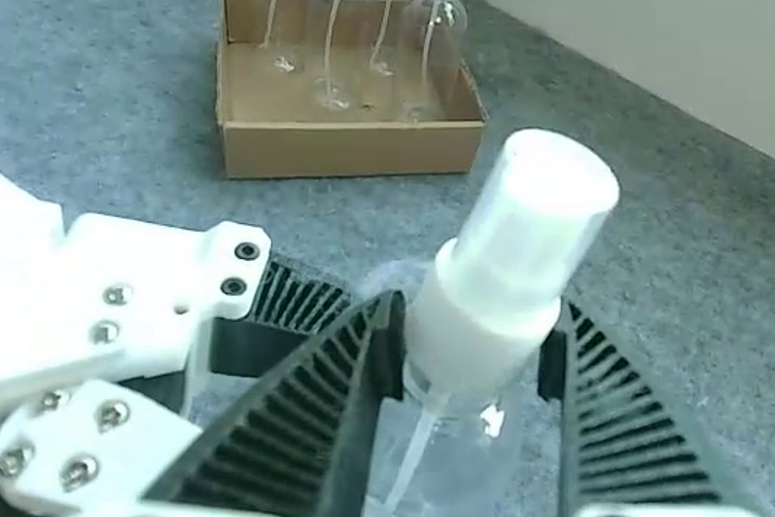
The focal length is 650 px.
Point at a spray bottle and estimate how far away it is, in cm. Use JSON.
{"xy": [484, 310], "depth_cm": 10.4}
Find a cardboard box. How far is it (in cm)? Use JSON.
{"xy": [280, 133], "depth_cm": 35.7}
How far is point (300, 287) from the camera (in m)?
0.151
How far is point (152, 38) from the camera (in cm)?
45.7
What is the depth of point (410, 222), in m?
0.381
